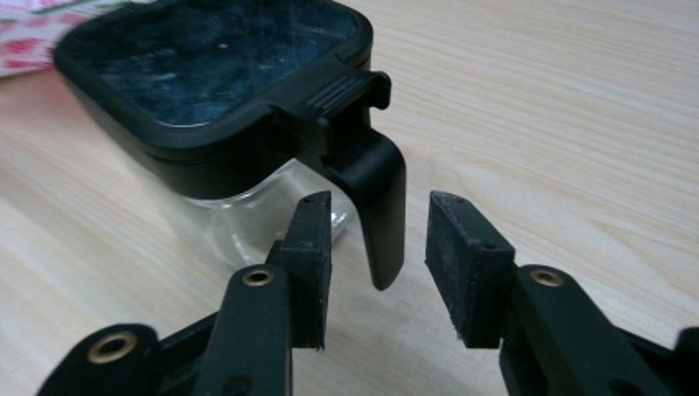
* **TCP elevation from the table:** 4.6 centimeters
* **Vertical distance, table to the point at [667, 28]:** 0.0 centimeters
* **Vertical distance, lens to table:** 13.9 centimeters
